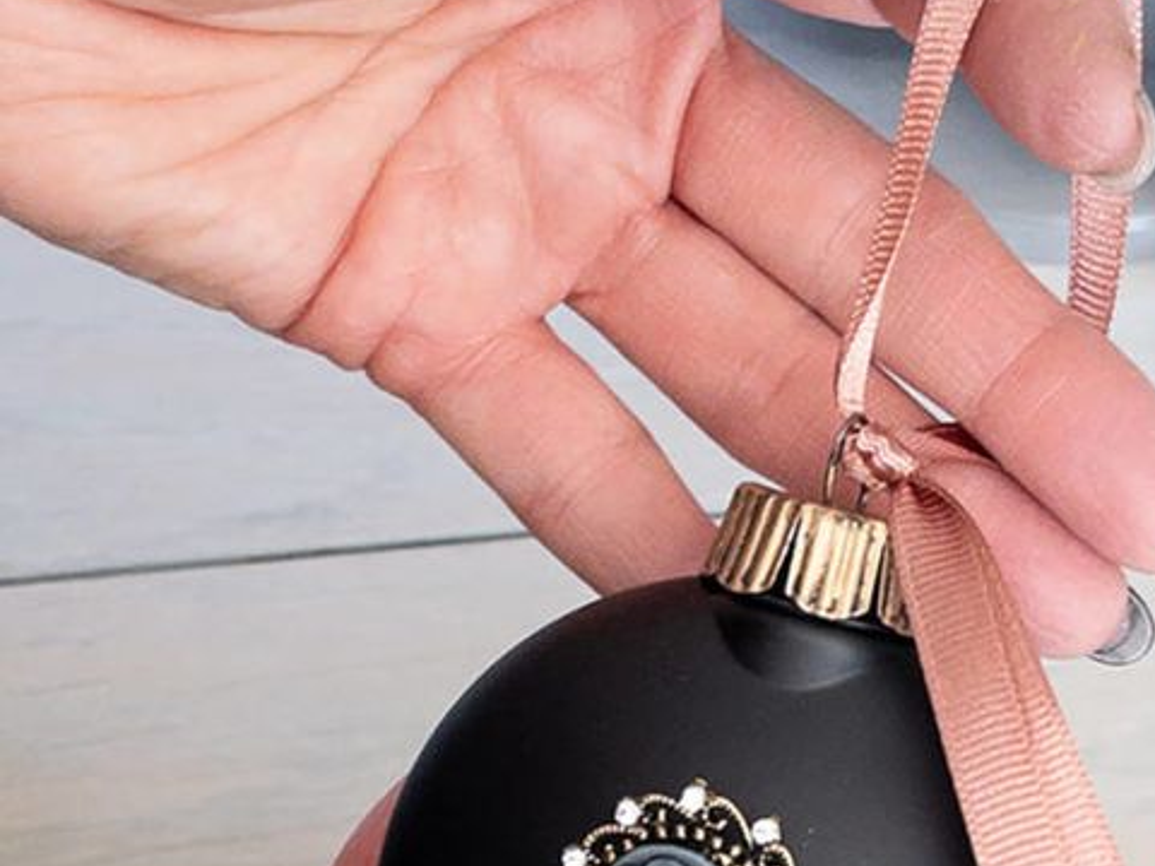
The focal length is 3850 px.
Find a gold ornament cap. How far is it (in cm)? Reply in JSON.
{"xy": [807, 559], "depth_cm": 41.4}
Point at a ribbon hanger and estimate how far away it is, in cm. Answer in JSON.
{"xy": [1047, 795], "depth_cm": 40.8}
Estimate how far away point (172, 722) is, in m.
0.54
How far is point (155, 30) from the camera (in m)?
0.49
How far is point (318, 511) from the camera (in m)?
0.56
